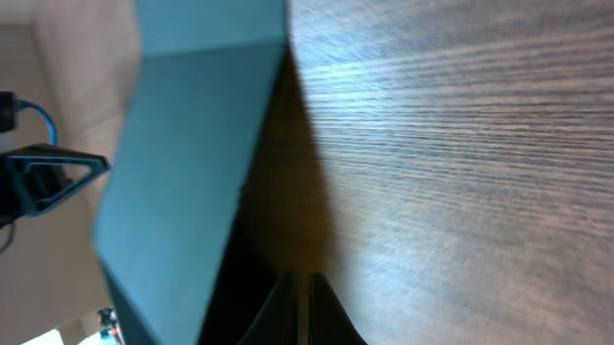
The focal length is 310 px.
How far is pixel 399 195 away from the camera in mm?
134

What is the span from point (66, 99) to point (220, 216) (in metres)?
0.635

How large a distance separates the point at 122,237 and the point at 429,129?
0.236 m

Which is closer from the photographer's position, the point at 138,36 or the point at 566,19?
the point at 566,19

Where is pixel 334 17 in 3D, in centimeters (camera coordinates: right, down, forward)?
(1.3, -6.7, 13.5)

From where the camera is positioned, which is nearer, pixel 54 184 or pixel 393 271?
pixel 393 271

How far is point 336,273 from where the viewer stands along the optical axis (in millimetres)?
176

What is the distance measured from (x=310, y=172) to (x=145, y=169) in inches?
5.61

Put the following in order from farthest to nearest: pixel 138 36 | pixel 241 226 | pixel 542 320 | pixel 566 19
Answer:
pixel 138 36, pixel 241 226, pixel 542 320, pixel 566 19

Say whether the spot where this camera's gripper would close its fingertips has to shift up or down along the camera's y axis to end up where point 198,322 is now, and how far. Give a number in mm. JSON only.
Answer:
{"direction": "down", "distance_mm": 43}

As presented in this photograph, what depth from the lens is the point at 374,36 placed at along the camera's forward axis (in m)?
0.124

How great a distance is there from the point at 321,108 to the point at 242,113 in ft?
0.152

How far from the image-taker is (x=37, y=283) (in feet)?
2.469

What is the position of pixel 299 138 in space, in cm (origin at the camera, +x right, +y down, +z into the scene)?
(-0.2, -1.8, 16.9)

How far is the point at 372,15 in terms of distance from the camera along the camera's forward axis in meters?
0.122

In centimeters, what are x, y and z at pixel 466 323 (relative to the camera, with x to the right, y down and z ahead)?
(6.7, 6.3, 12.7)

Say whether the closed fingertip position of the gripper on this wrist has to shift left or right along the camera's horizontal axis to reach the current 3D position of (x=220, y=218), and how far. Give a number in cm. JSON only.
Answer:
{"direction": "left", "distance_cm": 4.4}

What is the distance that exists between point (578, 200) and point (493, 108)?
0.120 ft

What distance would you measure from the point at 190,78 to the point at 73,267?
0.836 m

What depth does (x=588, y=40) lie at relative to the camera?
0.082m

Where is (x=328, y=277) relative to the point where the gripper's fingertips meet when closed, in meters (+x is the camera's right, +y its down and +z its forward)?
(0.014, 0.027, 0.087)

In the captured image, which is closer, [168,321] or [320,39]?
[320,39]

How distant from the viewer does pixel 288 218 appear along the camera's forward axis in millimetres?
195

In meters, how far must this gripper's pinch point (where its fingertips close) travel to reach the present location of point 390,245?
0.064

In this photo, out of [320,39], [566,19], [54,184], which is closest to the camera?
[566,19]

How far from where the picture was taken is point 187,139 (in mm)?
204

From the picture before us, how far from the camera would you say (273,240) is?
21.2 centimetres
